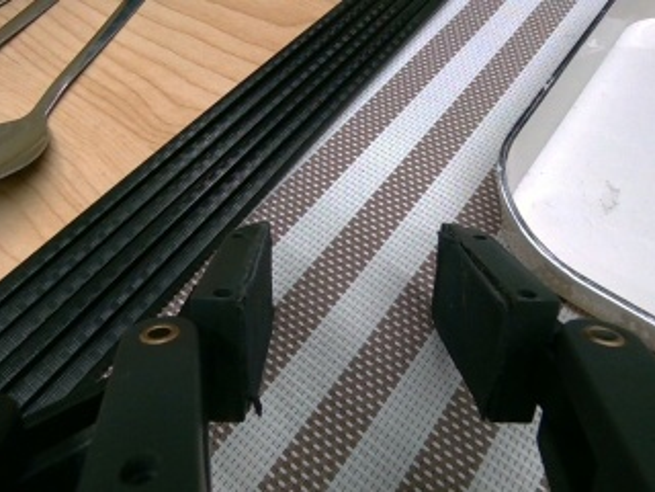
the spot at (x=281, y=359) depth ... 104 millimeters
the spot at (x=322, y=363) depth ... 104 millimeters
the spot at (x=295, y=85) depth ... 149 millimeters
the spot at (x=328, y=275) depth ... 115 millimeters
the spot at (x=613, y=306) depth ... 98 millimeters
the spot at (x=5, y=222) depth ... 122 millimeters
